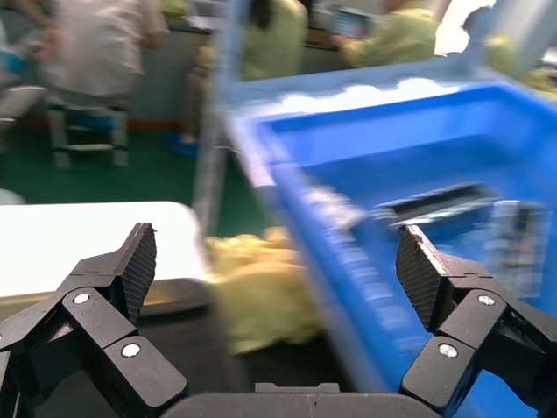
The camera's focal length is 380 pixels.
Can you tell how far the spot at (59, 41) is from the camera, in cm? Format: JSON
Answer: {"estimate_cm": 172.4}
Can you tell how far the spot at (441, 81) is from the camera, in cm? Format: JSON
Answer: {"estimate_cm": 68.9}
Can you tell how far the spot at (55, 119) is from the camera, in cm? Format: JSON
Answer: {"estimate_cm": 188.6}
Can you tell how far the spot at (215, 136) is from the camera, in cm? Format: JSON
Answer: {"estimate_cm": 63.0}
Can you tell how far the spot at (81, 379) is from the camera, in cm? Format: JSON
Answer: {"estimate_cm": 45.7}
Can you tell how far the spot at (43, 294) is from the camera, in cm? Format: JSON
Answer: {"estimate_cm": 53.5}
